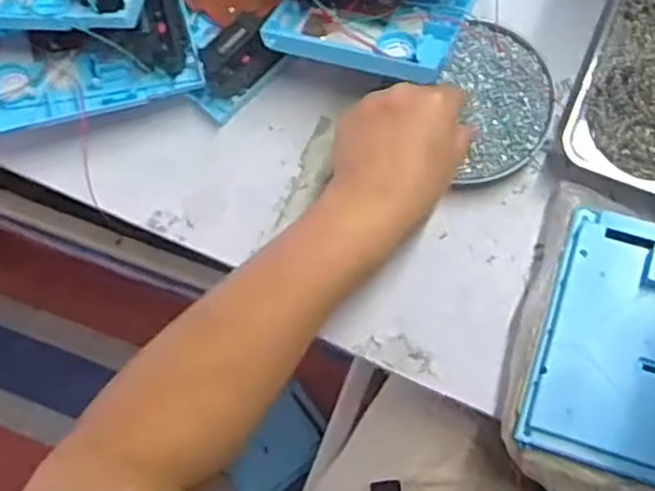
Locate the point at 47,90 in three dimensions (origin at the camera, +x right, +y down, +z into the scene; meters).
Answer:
(-0.200, -0.115, 0.559)

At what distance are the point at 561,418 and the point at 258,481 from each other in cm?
77.6

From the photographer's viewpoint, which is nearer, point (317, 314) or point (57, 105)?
point (317, 314)

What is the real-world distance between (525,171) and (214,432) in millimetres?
287

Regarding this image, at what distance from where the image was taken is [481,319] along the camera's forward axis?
513 millimetres

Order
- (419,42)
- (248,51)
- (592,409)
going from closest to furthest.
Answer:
1. (592,409)
2. (419,42)
3. (248,51)

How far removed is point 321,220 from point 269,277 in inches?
1.82

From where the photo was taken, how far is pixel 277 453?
113.4cm

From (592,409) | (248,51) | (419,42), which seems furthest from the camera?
(248,51)

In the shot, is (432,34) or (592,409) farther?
(432,34)

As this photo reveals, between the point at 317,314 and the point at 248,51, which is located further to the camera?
the point at 248,51

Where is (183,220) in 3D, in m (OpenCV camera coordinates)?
(-0.104, -0.020, 0.565)

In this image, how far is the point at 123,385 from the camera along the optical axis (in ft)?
1.383

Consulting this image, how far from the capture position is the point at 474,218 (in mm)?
534

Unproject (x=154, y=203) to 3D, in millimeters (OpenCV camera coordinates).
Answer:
(-127, -33, 571)

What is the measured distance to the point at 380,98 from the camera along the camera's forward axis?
46.4 cm

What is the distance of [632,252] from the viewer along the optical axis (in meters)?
0.447

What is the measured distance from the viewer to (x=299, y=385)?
1151mm

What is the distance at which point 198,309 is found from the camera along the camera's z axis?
17.30 inches

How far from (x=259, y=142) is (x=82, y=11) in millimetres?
150

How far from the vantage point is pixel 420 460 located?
1.816 ft

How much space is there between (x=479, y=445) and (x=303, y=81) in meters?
0.313

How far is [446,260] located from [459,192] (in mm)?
55
